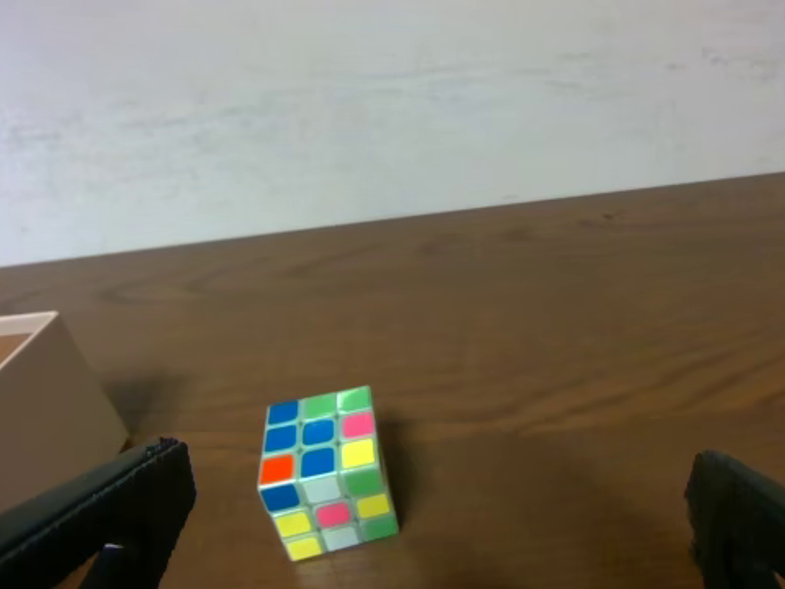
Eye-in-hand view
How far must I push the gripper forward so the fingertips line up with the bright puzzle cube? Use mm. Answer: 112 millimeters.
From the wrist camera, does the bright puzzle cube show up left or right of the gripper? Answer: Left.
